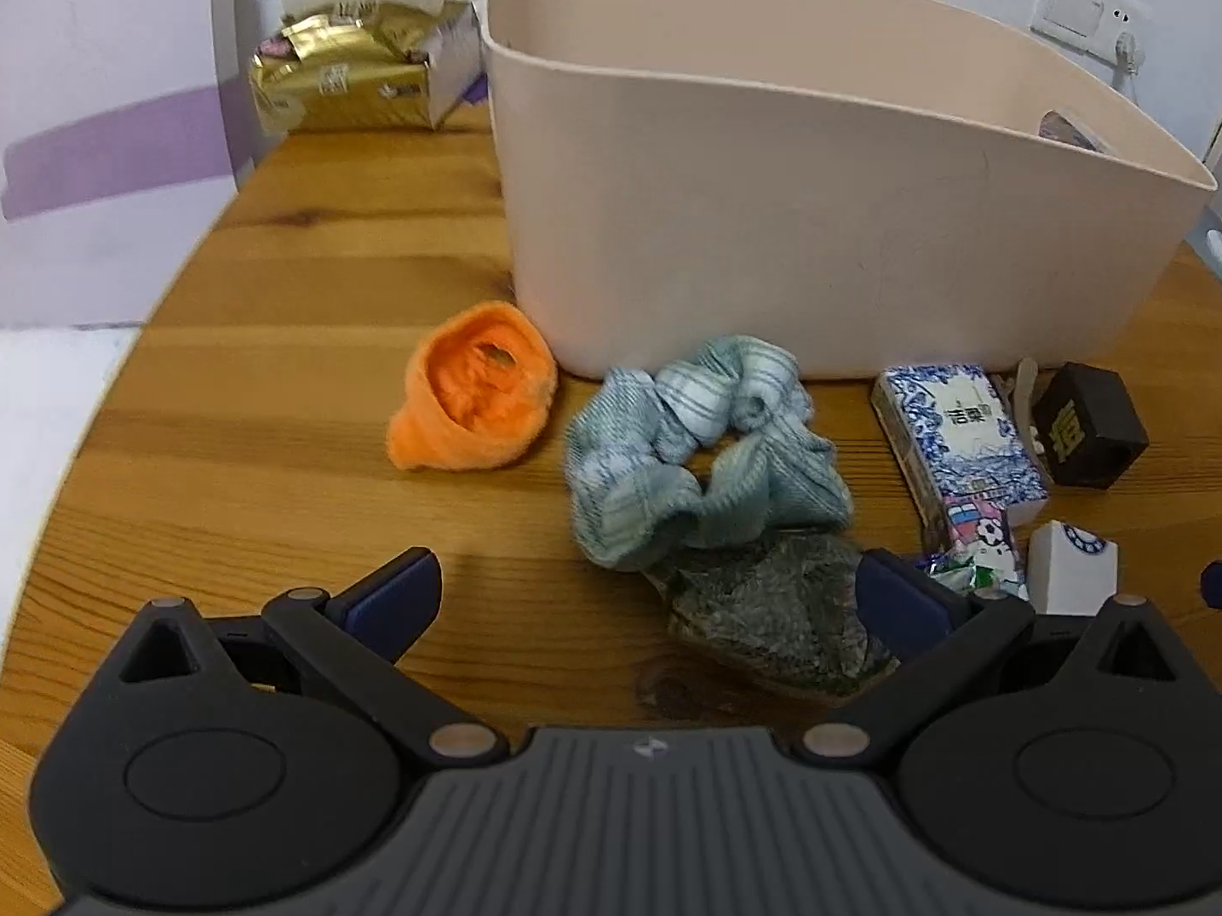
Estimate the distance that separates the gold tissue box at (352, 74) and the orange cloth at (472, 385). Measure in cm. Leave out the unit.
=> 26.6
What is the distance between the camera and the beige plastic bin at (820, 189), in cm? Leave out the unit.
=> 15.6
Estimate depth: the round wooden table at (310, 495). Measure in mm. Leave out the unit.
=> 187
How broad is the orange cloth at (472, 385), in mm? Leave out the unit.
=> 48
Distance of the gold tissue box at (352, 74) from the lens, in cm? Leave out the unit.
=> 32.6
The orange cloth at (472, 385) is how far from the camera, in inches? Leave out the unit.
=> 7.9
